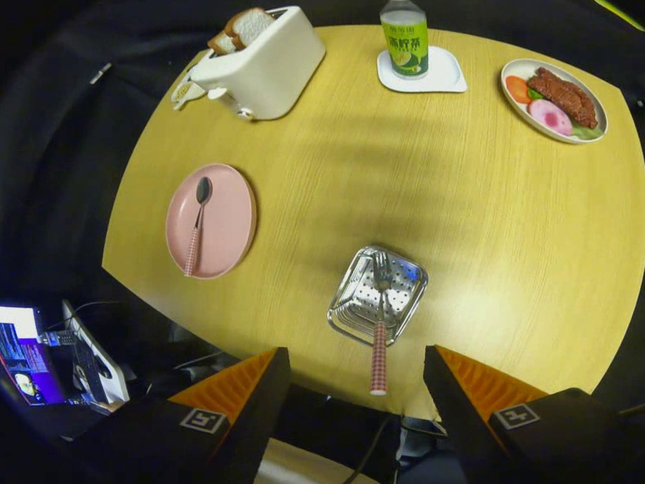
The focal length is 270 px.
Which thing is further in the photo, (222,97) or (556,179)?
(222,97)

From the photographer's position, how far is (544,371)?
238mm

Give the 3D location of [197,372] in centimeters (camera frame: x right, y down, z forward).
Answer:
(-53.1, 59.5, 91.2)

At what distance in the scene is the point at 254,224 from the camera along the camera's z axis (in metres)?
0.401

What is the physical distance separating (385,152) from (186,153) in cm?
42.5

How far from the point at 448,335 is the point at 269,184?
0.363 metres

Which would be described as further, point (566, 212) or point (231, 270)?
point (231, 270)

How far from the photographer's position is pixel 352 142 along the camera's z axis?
38.3cm

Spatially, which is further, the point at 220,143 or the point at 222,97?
the point at 220,143

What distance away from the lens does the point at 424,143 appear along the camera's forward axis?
1.121ft

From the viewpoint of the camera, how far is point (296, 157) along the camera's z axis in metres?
0.414

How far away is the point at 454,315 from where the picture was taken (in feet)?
0.986

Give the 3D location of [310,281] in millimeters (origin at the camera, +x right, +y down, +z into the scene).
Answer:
(-17, 63, 376)

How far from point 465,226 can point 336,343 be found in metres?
0.247

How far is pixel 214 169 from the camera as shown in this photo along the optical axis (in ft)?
1.462

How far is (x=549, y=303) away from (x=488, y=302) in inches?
3.58

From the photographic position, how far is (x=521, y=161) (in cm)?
28.5
